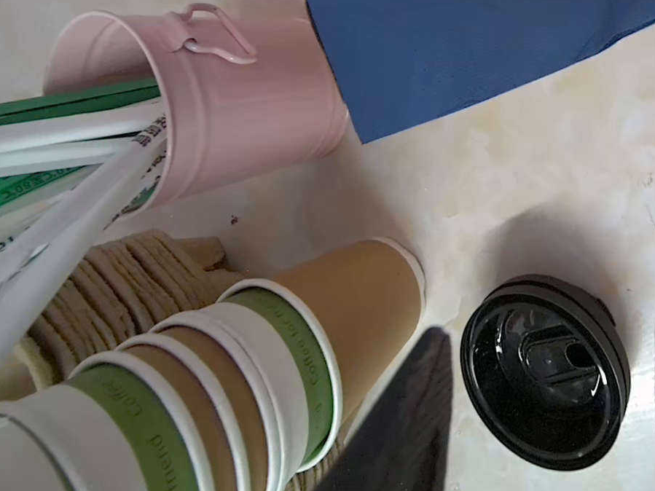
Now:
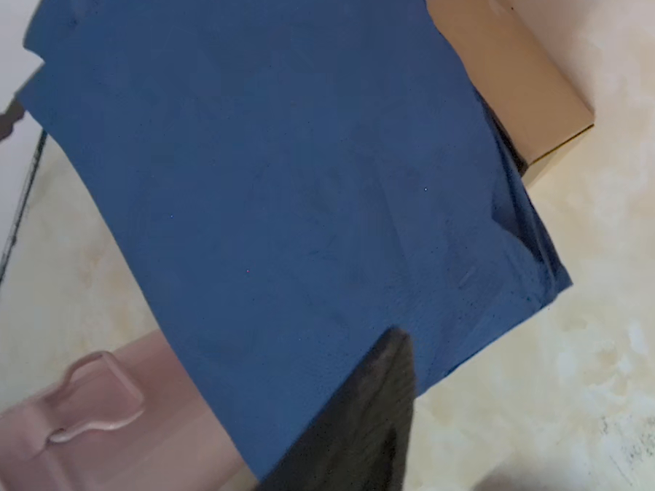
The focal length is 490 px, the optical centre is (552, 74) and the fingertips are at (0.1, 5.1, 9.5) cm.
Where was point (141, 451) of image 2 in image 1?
[252, 92]
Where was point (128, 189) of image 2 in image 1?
out of view
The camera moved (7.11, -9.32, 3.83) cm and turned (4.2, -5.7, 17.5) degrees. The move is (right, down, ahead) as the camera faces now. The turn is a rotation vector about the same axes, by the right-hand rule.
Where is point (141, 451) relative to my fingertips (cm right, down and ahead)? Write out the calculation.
Match in image 1: (252, 92)
Lens distortion: small, but non-square pixels can throw off triangulation
Estimated depth ≈ 22.7 cm
Right of the camera ≈ -19.0 cm
Down from the camera ≈ 16.4 cm
Offset = (right, down, depth) - fingertips = (-19.0, 16.4, 22.7) - (0.1, 5.1, 9.5) = (-19.1, 11.3, 13.2) cm
Would closing now pinch that exact spot? no
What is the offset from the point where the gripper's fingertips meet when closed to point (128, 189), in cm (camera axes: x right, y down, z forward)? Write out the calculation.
Match in image 1: out of view, so can't triangulate
Estimated depth ≈ 21.7 cm
Right of the camera ≈ -18.8 cm
Down from the camera ≈ 4.8 cm
Offset = (right, down, depth) - fingertips = (-18.8, 4.8, 21.7) - (0.1, 5.1, 9.5) = (-18.9, -0.3, 12.2) cm
Would closing now pinch that exact spot? no
